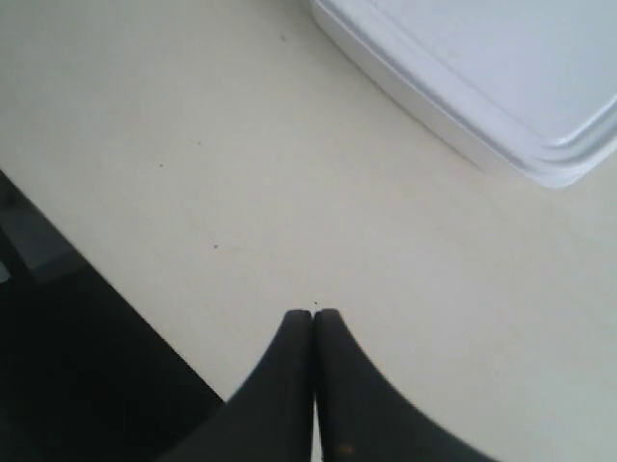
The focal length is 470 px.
- the container seen at (501, 78) sideways correction: 9.0 cm to the right
- the dark drop seen at (58, 337) left-right offset from the fingertips: 16.8 cm to the left
- the dark drop seen at (58, 337) forward offset from the gripper tips along the tool axis: 17.7 cm
- depth to the container seen at (501, 78): 22.2 cm
- up-down alignment to the container seen at (501, 78), tool frame: 5.4 cm up
